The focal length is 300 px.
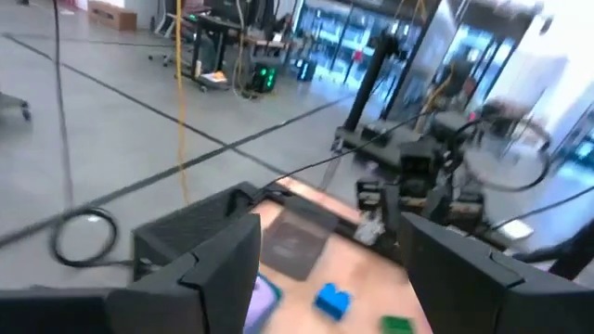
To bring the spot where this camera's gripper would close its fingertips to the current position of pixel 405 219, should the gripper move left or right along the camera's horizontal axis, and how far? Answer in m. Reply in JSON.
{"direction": "right", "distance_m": 0.025}

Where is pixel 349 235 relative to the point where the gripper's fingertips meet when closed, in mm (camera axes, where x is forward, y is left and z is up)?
(722, -128, -161)

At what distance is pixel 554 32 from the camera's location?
3994 millimetres

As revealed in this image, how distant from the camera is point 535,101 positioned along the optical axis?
4304mm

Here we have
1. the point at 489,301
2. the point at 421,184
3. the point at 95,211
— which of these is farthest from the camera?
the point at 95,211

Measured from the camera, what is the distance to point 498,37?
4227 millimetres

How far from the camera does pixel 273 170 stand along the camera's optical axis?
2816 millimetres

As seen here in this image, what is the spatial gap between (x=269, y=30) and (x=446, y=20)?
403.2 centimetres

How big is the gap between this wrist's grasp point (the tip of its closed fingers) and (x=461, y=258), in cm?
4.9

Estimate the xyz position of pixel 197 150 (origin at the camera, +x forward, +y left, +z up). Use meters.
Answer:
(2.676, 0.910, 0.172)

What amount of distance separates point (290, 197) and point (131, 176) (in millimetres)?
1716

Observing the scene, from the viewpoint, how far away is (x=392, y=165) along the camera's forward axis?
1125 mm

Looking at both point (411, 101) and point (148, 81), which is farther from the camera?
point (148, 81)

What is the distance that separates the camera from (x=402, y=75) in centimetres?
100.4

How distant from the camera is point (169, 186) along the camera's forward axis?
2133 mm

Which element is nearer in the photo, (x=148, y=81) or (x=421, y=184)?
(x=421, y=184)

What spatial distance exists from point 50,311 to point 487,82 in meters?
5.36

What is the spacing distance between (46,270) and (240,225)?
1.74 metres

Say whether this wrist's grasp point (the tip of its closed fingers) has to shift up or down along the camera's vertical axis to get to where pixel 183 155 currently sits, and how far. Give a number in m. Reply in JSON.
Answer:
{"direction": "up", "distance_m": 0.143}

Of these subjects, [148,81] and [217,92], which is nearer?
[148,81]

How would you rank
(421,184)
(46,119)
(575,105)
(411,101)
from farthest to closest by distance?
(575,105) > (46,119) > (411,101) > (421,184)

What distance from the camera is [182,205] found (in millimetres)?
2001

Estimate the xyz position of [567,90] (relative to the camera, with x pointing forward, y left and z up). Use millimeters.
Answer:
(4112, -3706, 1101)

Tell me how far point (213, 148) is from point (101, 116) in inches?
40.05

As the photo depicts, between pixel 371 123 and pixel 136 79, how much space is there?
348.4 cm

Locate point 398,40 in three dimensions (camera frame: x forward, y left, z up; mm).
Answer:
(1112, -369, 482)

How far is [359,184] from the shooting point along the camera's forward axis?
488 mm
